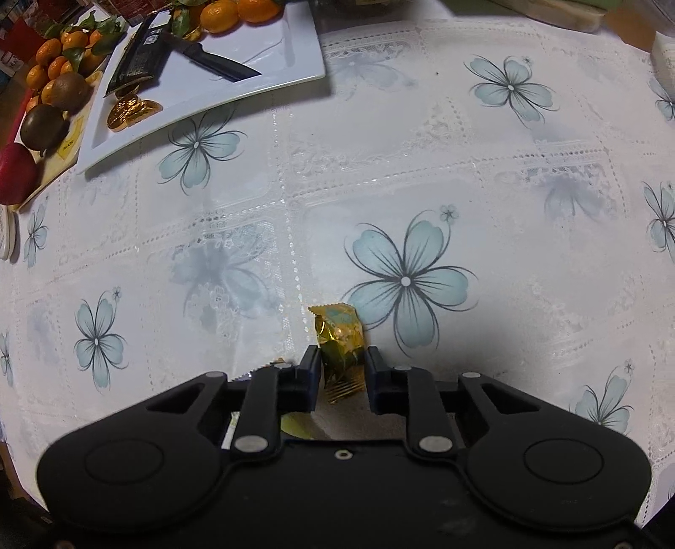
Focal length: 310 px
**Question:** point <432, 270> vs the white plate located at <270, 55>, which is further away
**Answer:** white plate located at <270, 55>

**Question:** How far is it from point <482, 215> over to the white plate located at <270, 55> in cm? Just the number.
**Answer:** 21.1

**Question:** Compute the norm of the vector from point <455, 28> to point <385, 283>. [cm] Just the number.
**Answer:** 24.0

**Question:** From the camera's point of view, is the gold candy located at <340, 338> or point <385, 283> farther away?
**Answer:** point <385, 283>

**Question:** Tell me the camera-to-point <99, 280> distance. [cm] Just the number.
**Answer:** 20.4

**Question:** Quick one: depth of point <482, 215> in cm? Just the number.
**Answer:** 18.1

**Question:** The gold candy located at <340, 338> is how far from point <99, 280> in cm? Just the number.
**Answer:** 21.7

